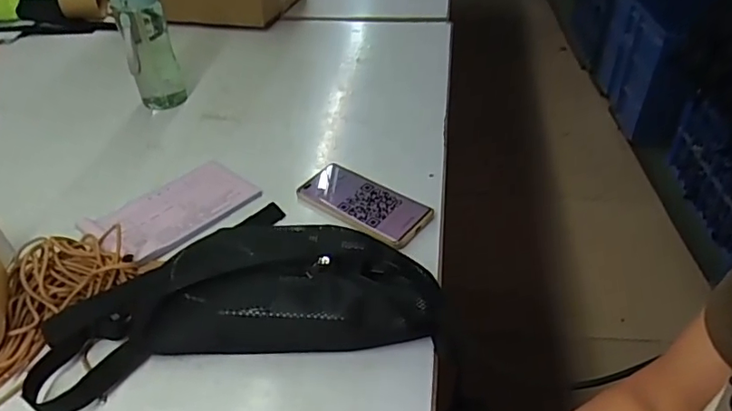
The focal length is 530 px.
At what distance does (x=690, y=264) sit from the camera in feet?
6.845

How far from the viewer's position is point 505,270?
2009mm

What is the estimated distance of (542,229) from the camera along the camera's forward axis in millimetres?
2053

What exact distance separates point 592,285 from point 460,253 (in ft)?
1.803

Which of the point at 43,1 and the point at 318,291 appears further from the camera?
the point at 43,1

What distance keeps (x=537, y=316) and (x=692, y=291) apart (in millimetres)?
653

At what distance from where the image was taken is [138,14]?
75.0cm

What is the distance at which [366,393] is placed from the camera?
1.529 feet

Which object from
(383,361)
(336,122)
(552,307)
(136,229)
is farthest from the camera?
(552,307)

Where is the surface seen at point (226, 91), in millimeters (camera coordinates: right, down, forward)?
(-227, -185, 864)

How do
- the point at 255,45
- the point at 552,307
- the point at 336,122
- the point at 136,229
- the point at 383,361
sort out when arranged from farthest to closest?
the point at 552,307 > the point at 255,45 > the point at 336,122 > the point at 136,229 > the point at 383,361

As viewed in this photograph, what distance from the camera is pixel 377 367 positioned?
483mm

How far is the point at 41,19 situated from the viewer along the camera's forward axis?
3.779 feet

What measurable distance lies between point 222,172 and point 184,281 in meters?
0.253

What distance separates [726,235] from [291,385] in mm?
1548

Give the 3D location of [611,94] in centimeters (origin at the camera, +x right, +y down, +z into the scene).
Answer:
(101.7, -46.1, 220.2)

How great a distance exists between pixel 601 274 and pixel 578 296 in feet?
0.438

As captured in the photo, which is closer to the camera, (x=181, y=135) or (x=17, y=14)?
(x=181, y=135)

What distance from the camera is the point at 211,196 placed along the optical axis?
0.668m

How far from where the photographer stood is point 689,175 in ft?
5.676

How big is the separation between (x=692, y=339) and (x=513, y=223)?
1699 millimetres

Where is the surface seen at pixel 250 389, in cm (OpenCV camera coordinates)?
(-10.3, 16.4, 47.2)

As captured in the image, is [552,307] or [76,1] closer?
[76,1]
